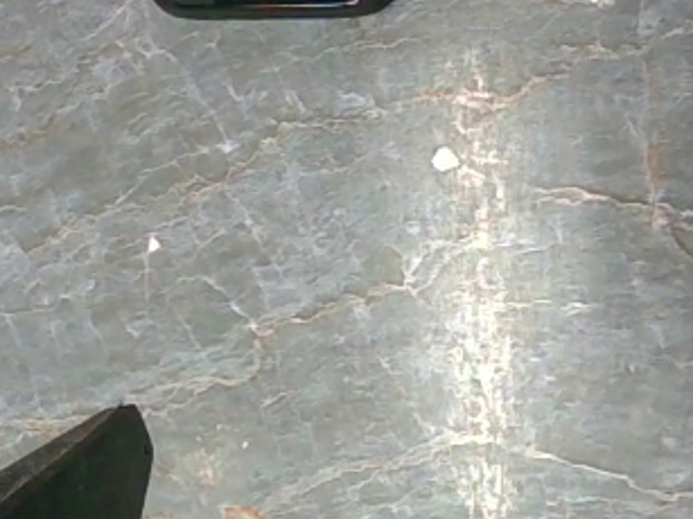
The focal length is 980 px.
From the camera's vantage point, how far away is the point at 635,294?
0.781 ft

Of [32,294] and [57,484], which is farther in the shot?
[32,294]

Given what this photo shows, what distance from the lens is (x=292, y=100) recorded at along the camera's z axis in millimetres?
272

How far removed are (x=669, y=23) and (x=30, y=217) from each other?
0.673 ft

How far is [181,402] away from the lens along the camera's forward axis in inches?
12.17

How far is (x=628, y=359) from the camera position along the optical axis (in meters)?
0.242

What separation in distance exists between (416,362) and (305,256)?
0.044 metres

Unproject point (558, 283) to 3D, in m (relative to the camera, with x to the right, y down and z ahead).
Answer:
(0.055, 0.006, 0.247)

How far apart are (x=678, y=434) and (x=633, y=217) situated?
5.7 cm

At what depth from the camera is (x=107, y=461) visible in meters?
0.133

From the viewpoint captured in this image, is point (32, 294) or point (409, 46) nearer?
point (409, 46)

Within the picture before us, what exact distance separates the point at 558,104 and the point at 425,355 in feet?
0.253

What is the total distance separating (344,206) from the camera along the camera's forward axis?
271mm

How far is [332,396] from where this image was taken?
28.3 centimetres

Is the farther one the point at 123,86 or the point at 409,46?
the point at 123,86

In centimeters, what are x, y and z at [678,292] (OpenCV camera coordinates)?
(8.2, 0.8, 23.4)

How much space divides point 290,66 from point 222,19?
2.1 cm

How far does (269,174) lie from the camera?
28.0 cm

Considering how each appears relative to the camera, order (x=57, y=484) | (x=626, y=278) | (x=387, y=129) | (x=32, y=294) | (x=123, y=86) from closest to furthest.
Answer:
(x=57, y=484) → (x=626, y=278) → (x=387, y=129) → (x=123, y=86) → (x=32, y=294)

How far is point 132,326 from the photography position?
311 millimetres

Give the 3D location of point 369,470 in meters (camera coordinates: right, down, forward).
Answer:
(0.007, 0.062, 0.283)

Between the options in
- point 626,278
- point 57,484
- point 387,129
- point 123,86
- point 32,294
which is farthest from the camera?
point 32,294

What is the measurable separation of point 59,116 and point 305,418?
0.119 m
